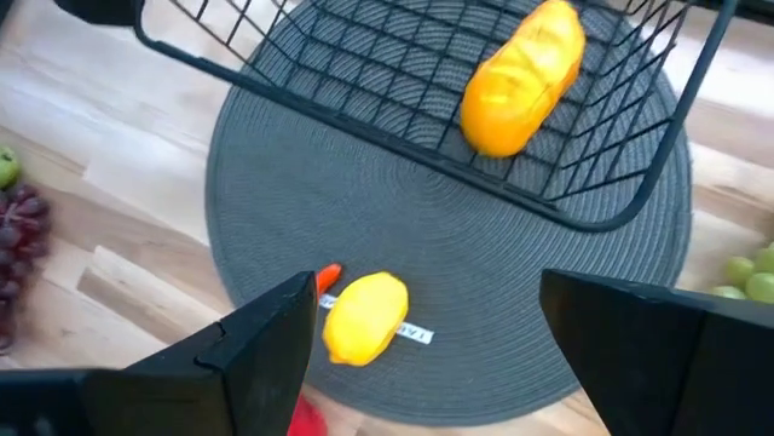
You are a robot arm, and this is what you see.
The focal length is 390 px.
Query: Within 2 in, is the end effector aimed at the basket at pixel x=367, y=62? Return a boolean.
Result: False
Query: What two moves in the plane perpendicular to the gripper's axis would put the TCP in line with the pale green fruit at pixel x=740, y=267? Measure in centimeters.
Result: Right 20.7 cm; down 5.9 cm.
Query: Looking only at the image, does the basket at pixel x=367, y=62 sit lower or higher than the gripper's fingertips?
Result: Higher.
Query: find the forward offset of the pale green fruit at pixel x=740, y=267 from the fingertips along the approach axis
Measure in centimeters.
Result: 12.3 cm.
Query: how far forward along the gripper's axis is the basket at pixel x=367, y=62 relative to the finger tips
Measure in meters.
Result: 0.255 m.
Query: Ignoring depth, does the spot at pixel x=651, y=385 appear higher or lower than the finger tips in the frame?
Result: Lower.
